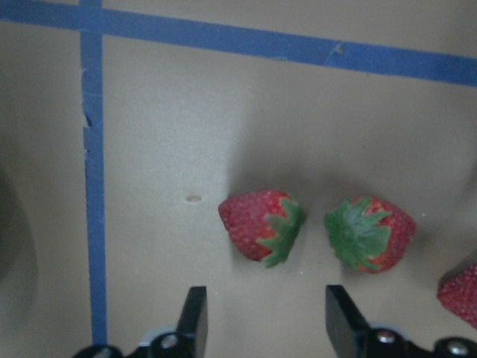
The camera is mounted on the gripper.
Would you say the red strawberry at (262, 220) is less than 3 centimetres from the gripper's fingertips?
Nope.
